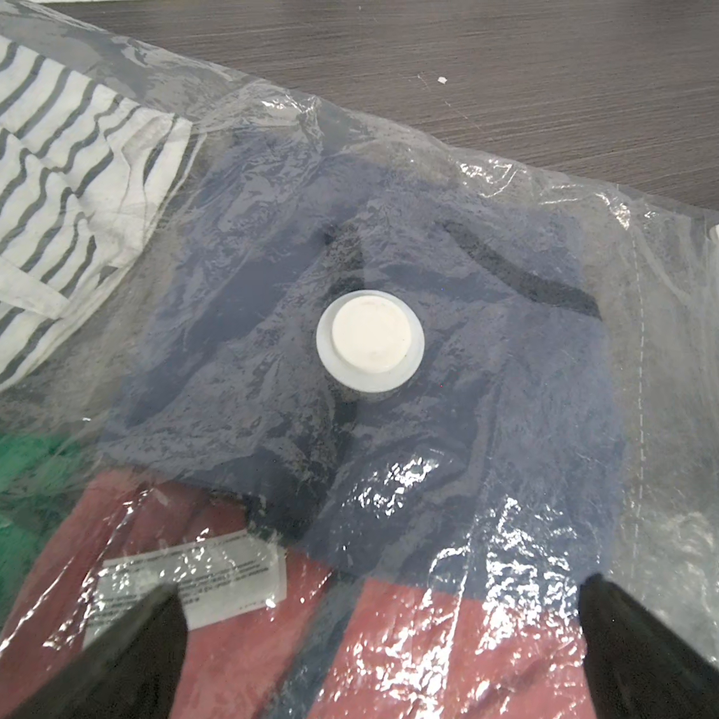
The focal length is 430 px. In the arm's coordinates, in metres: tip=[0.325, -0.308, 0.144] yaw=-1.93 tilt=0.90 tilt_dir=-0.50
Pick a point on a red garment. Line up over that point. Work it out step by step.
Red garment: at (448, 668)
Spot straight below the gripper: (335, 591)
Gap right in the image ≈ 0.049 m
Gap up in the image ≈ -0.029 m
Image right, in the arm's axes = (cos(yaw), sin(yaw)) = (cos(-1.93), sin(-1.93)) = (-0.352, -0.936)
Image up, in the arm's axes = (-sin(yaw), cos(yaw)) = (0.936, -0.352)
Move = gap right × image right + gap up × image up = 0.049 × (-0.352, -0.936) + (-0.029) × (0.936, -0.352) = (-0.044, -0.036) m
Target = tip + move = (0.325, -0.308) + (-0.044, -0.036) = (0.281, -0.344) m
Length of the move = √((-0.044)² + (-0.036)²) = 0.057 m
Already lined up (within 0.02 m)? 0.057 ≥ 0.02, so no
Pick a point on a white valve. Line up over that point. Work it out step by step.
White valve: at (369, 342)
Spot straight below the gripper: (335, 591)
Gap right in the image ≈ 0.012 m
Gap up in the image ≈ 0.103 m
Image right, in the arm's axes = (cos(yaw), sin(yaw)) = (cos(-1.93), sin(-1.93)) = (-0.352, -0.936)
Image up, in the arm's axes = (-sin(yaw), cos(yaw)) = (0.936, -0.352)
Move = gap right × image right + gap up × image up = 0.012 × (-0.352, -0.936) + 0.103 × (0.936, -0.352) = (0.092, -0.047) m
Target = tip + move = (0.325, -0.308) + (0.092, -0.047) = (0.417, -0.355) m
Length of the move = √(0.092² + (-0.047)²) = 0.103 m
Already lined up (within 0.02 m)? 0.103 ≥ 0.02, so no
